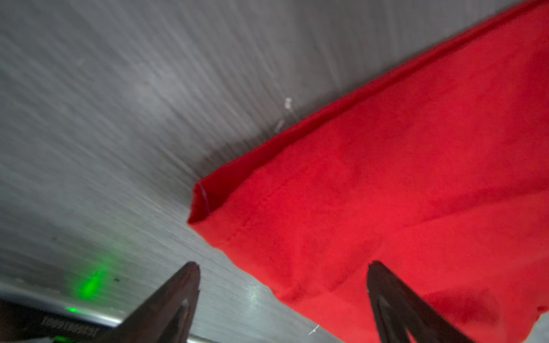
Operator: Report the depth value at the spot at [344, 234]. (Unit: m)
Robot: roughly 0.143 m
Operator: Report the depth value at the spot at [214, 264]. (Unit: m)
Robot: roughly 0.135 m
Operator: Report the depth value at the spot at [185, 231]. (Unit: m)
Robot: roughly 0.116 m
Operator: Report the depth value at the spot at [357, 123]. (Unit: m)
Robot: roughly 0.102 m
Operator: Report the depth value at the spot at [138, 39]. (Unit: m)
Robot: roughly 0.068 m
Operator: Report the depth value at the spot at [114, 69]. (Unit: m)
Robot: roughly 0.071 m
Operator: what's the real distance the spot at [138, 39] to the spot at [308, 199]
(Unit: m)
Robot: roughly 0.105 m
